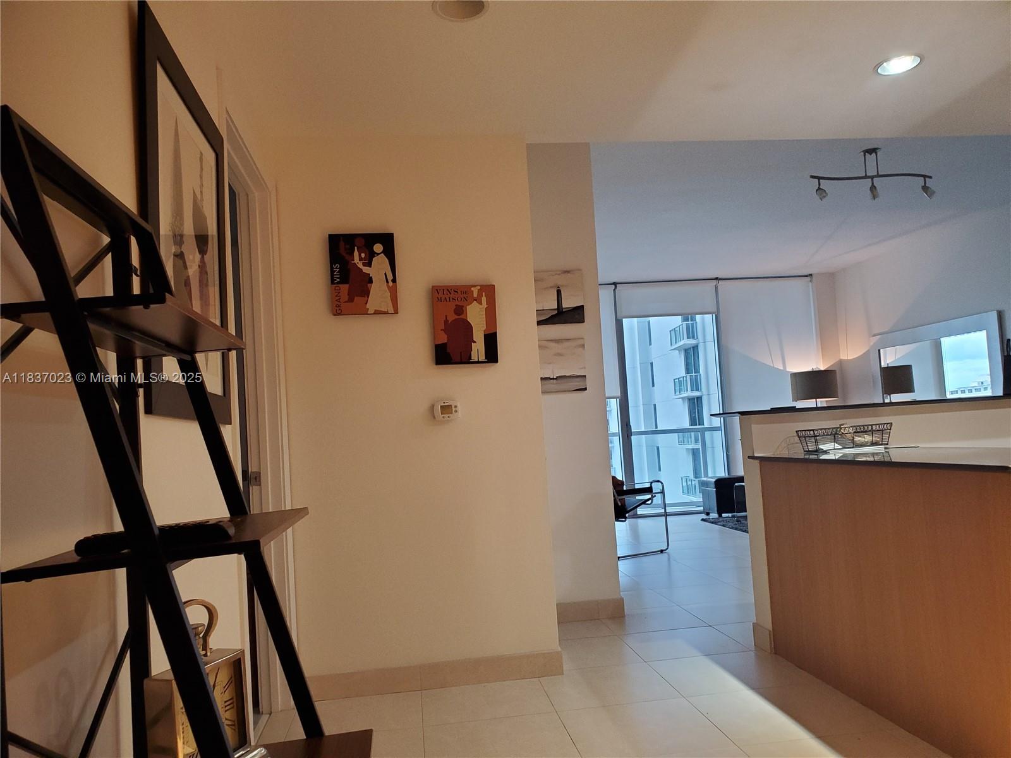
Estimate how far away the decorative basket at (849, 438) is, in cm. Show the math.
Opposite edges: (798, 441), (891, 432)
Real span ≈ 40.4 cm
Apparent span = √((891 - 798)² + (441 - 432)²) = 93 px
Focal length ≈ 760 px
Depth = focal length · real span / apparent span = 760 · 40.4 / 93 = 330.2 cm
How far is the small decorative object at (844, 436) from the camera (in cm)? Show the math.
Opposite edges: (798, 441), (891, 431)
Real span ≈ 40.9 cm
Apparent span = √((891 - 798)² + (441 - 431)²) = 94 px
Depth = focal length · real span / apparent span = 760 · 40.9 / 94 = 330.7 cm
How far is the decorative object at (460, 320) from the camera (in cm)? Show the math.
Opposite edges: (464, 284), (464, 364)
Real span ≈ 36.4 cm
Apparent span = 364 - 284 = 80 px
Depth = focal length · real span / apparent span = 760 · 36.4 / 80 = 345.8 cm
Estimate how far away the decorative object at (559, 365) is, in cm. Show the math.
Opposite edges: (562, 338), (562, 392)
Real span ≈ 30.8 cm
Apparent span = 392 - 338 = 54 px
Depth = focal length · real span / apparent span = 760 · 30.8 / 54 = 433.5 cm
